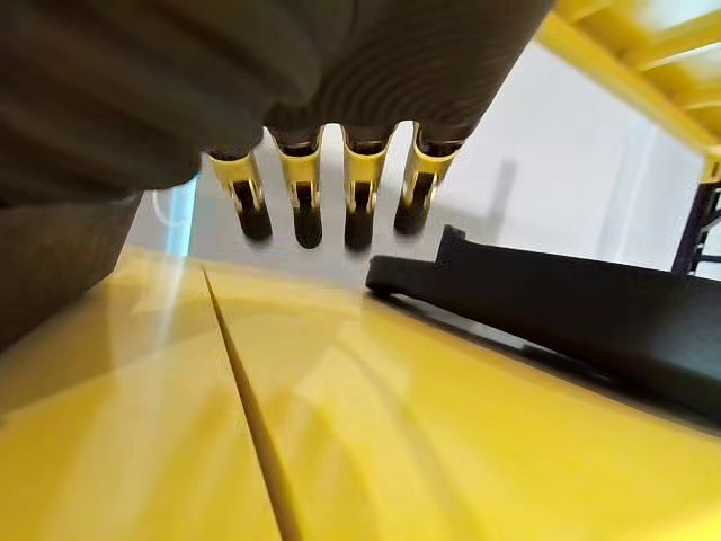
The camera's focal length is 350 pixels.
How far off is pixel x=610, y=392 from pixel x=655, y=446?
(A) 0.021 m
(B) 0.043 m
B
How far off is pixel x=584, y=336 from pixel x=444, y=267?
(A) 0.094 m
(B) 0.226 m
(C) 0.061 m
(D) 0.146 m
A
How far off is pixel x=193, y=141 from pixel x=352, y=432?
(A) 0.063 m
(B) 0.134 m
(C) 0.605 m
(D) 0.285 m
A
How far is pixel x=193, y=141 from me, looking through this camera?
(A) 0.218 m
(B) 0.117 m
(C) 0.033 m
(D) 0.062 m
D
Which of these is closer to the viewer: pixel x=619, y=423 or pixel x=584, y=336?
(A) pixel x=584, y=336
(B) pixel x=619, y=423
B
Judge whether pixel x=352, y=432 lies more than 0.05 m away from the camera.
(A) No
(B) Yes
B
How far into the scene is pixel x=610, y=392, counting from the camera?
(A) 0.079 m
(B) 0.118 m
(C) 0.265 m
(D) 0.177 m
B
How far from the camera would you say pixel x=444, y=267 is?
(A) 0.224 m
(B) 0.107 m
A
